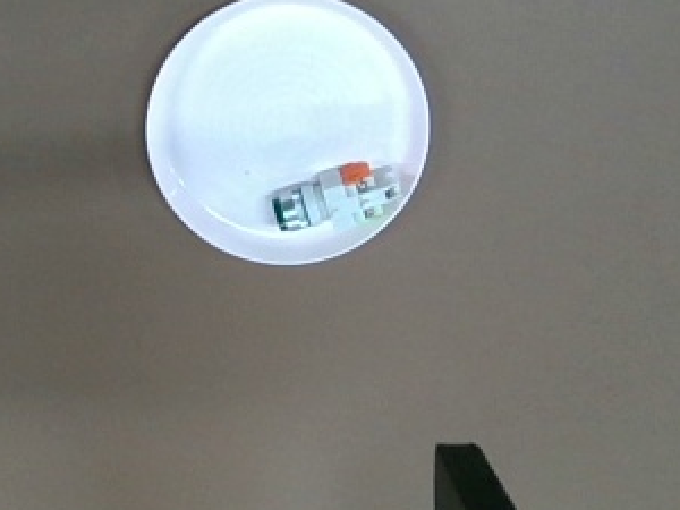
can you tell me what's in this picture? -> a white plate on a plain brownish surface holds a small grey and white part with an orange piece on it, and a dark gripper tip pokes in at the bottom.
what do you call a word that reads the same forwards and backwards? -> it's called a palindrome.
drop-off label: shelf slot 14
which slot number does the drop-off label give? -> the label gives slot 14.
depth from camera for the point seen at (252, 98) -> 57.0cm from the camera.
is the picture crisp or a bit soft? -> it's a bit soft and grainy, without much fine detail.
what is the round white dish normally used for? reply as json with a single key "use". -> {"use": "holding or serving food"}
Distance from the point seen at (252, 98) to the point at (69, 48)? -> About 12.5cm, straight-line.
